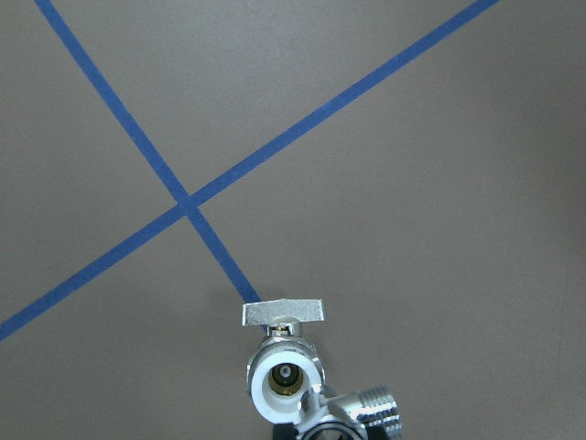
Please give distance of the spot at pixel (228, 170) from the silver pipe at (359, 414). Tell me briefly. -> Between the spot at pixel (228, 170) and the silver pipe at (359, 414), the distance is 19.9 centimetres.
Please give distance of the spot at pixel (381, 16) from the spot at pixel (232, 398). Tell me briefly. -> Between the spot at pixel (381, 16) and the spot at pixel (232, 398), the distance is 30.4 centimetres.
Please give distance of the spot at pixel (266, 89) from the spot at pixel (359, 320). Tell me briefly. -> Between the spot at pixel (266, 89) and the spot at pixel (359, 320), the distance is 18.3 centimetres.
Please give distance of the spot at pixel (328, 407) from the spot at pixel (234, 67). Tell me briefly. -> Between the spot at pixel (328, 407) and the spot at pixel (234, 67), the distance is 25.1 centimetres.
